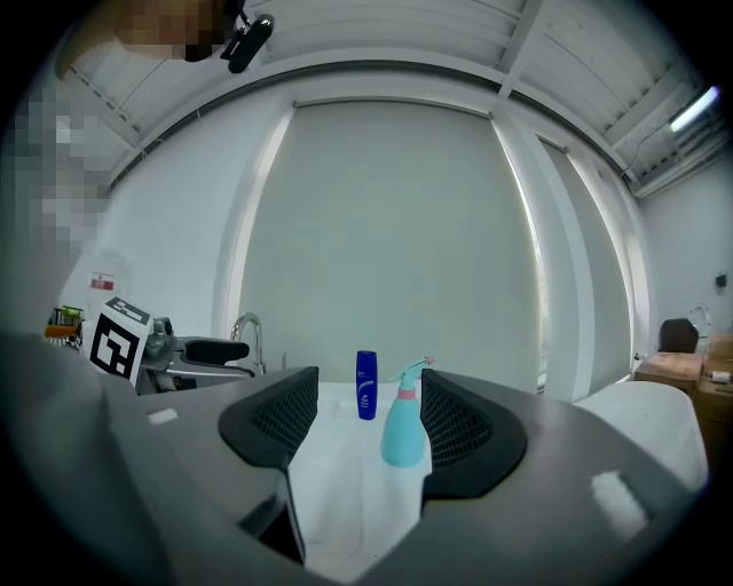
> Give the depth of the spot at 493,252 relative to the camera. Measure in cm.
70.5 cm.
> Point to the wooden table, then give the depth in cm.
No wooden table in this image.
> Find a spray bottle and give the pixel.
403,425
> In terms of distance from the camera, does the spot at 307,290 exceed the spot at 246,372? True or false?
True.
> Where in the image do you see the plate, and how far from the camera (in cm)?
Not in this picture.
